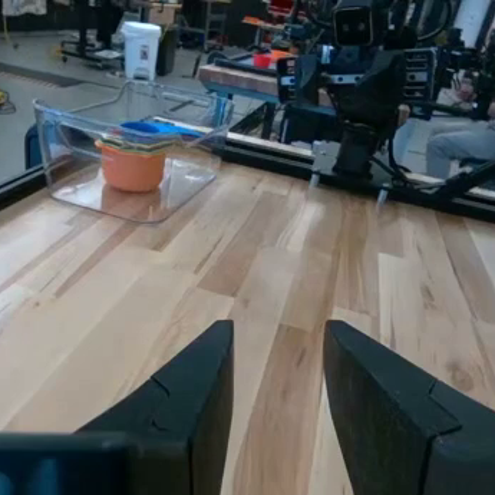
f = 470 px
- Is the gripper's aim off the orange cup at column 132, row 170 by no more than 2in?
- No.
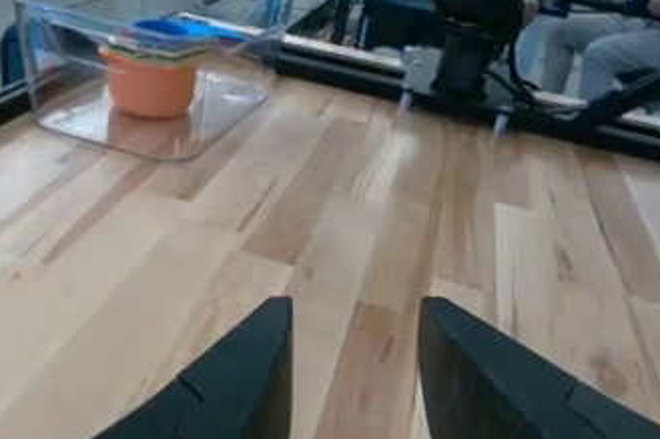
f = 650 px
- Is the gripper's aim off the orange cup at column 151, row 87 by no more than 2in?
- No.
